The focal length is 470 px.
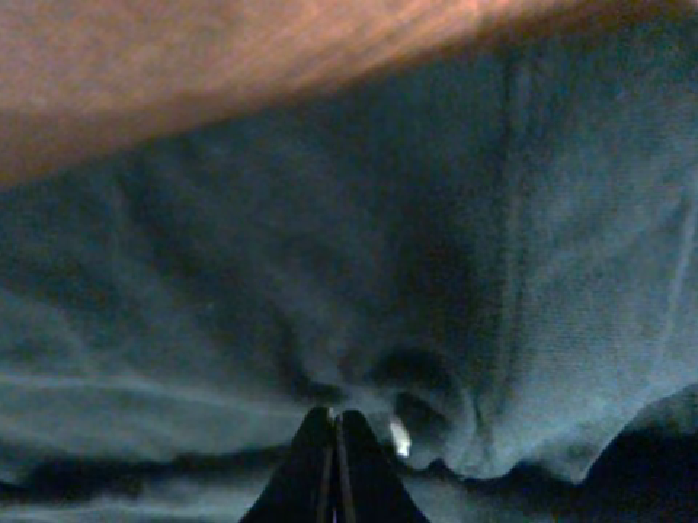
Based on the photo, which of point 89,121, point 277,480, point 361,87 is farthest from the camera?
point 89,121

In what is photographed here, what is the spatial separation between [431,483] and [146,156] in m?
0.113

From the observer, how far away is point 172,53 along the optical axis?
0.098 m

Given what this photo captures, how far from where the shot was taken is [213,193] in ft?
0.371

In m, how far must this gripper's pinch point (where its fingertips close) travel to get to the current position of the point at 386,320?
0.029

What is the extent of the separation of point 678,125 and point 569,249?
27 mm

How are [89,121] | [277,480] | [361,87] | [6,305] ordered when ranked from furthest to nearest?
[6,305], [89,121], [361,87], [277,480]

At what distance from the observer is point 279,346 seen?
0.122m

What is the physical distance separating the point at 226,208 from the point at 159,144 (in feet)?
0.072

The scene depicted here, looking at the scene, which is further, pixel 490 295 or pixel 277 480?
pixel 490 295

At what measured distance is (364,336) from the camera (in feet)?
0.375

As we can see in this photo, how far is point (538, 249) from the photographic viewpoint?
0.093 m

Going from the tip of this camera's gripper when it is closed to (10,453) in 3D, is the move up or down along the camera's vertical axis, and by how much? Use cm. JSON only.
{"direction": "down", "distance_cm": 5.0}

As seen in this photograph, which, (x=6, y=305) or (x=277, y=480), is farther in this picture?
(x=6, y=305)

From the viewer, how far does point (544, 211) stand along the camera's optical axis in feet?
0.299

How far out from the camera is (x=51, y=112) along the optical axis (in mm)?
115

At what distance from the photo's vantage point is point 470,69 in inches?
3.38

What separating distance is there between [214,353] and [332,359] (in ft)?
0.111

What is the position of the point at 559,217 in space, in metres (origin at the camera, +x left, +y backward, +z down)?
(-0.040, -0.091, -0.008)

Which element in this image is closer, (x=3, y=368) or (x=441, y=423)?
(x=441, y=423)

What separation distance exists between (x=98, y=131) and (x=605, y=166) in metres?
0.112

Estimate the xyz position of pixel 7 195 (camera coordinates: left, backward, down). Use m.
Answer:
(0.102, -0.137, -0.020)

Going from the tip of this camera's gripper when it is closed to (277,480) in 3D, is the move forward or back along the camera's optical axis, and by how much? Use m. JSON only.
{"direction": "back", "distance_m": 0.031}

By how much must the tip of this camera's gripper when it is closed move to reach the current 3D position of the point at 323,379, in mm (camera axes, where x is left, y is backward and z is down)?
(3, -27, -4)

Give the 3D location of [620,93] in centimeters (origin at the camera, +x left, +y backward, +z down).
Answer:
(-4.6, -8.1, -2.9)

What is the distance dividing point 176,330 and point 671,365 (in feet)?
0.386

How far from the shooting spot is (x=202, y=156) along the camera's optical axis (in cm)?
11.0
